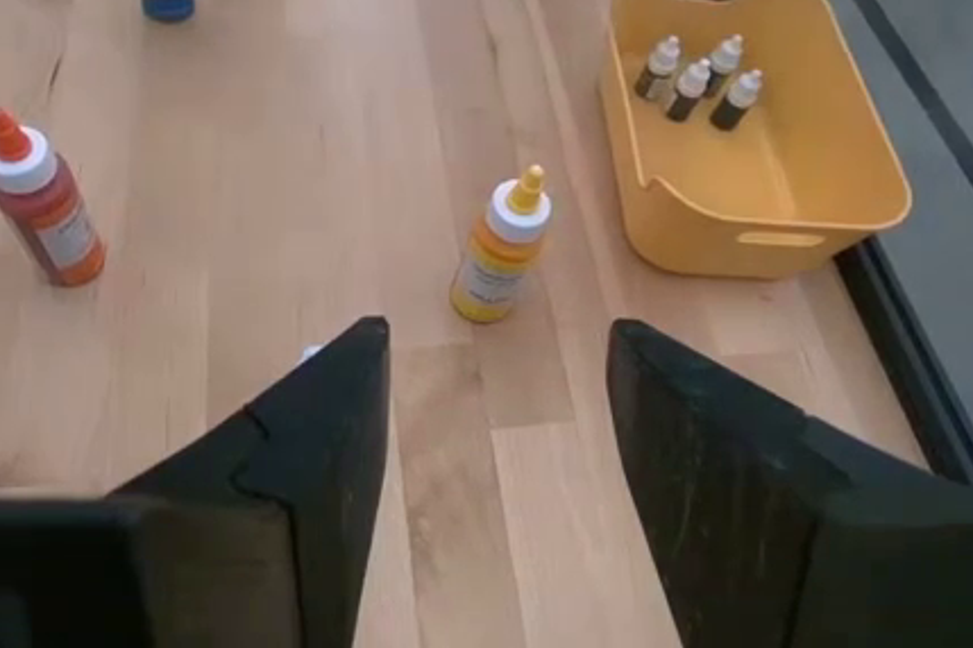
[request] Suppose you stand behind the camera facing the same way. Which shoulder, right or left, is the orange bottle at <30, 177> farther from?
[reply] right
[request] In a swap of the yellow bottle at <504, 245> and the orange bottle at <30, 177>, is the orange bottle at <30, 177>'s trip across the image toward the left or right?
[reply] right
